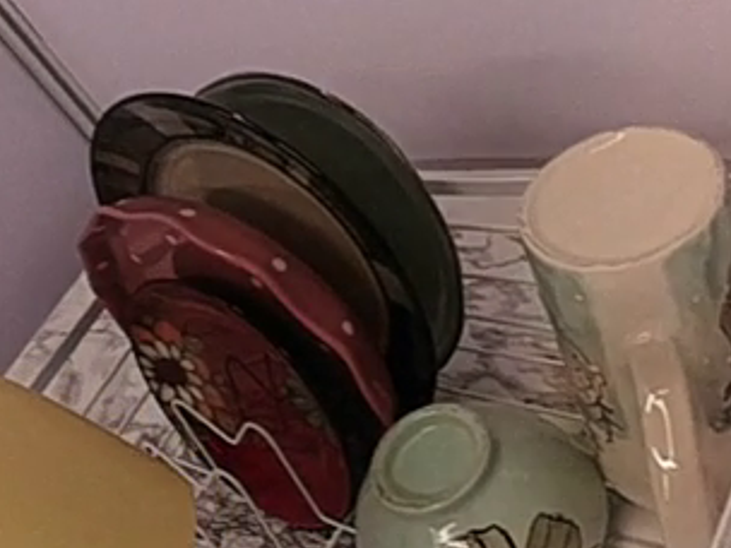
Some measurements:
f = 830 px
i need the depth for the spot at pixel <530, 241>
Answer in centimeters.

27.7 cm

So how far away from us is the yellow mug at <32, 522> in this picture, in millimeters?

214 mm

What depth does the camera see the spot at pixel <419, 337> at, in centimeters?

36.3 cm

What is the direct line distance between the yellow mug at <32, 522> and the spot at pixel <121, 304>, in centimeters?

25.7 cm

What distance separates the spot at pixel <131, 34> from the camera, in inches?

29.0 in

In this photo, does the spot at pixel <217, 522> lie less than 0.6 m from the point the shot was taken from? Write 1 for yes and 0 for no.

1

